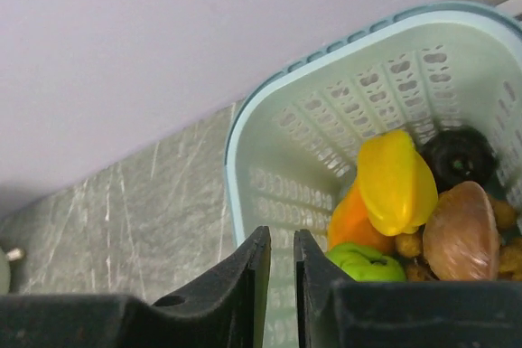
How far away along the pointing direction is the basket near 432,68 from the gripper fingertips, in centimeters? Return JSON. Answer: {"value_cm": 13.4}
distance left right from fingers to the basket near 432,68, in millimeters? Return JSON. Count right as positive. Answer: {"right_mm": 95}
